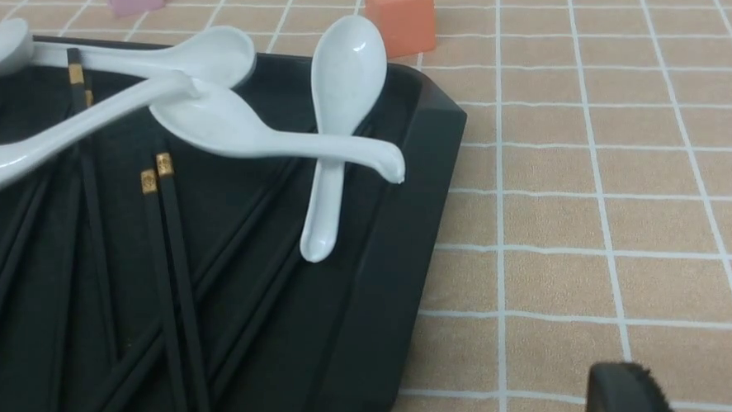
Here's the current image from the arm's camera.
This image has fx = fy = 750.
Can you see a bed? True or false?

False

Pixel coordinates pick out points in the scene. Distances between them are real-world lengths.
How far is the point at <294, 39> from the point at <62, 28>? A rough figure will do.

17 centimetres

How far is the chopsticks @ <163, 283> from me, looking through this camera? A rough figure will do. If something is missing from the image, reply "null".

32 centimetres

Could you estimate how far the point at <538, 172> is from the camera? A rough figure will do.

37 centimetres

